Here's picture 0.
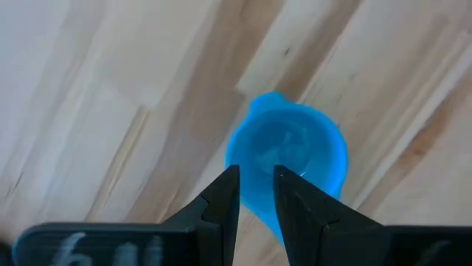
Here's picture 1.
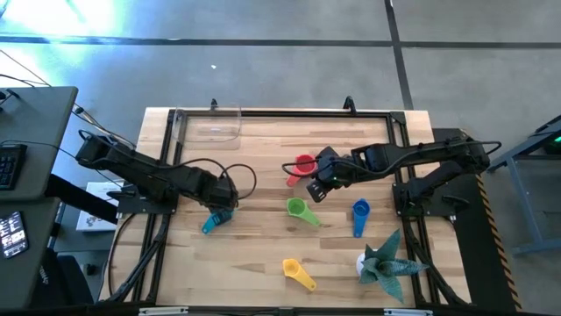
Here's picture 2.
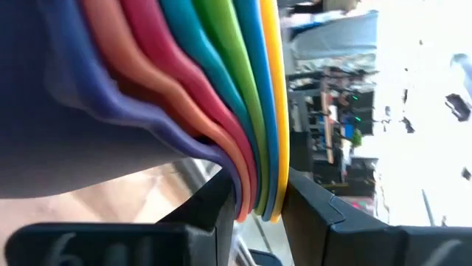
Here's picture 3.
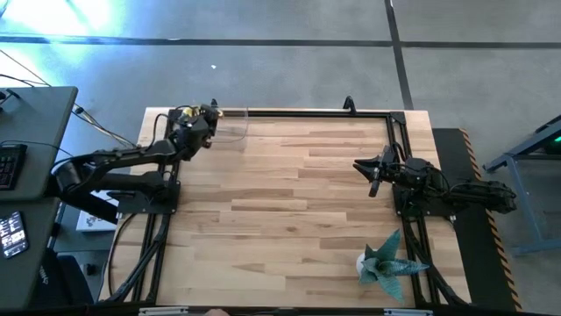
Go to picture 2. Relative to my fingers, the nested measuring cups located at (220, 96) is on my left.
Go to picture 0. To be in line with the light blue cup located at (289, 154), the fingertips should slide 0.028 m right.
